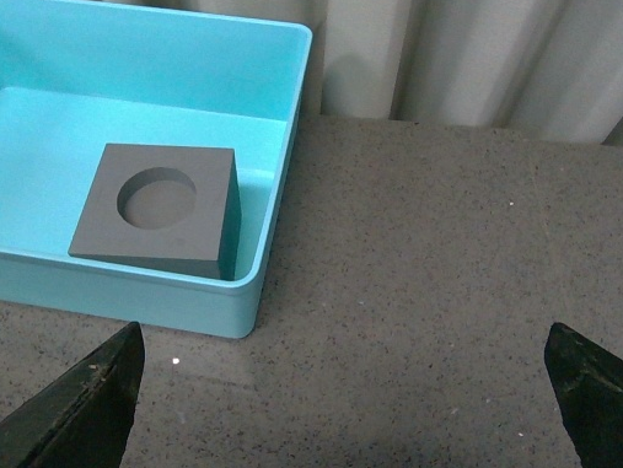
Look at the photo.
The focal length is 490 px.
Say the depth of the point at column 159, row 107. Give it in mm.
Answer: Looks like 464 mm.
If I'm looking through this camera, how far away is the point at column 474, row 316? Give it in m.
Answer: About 0.36 m from the camera.
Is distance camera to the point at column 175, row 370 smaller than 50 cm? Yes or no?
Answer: Yes.
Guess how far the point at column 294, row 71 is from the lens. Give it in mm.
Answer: About 419 mm.
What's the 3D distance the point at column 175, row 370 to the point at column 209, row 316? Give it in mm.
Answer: Somewhere around 56 mm.
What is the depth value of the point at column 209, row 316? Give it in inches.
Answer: The camera is 12 in from the point at column 209, row 316.
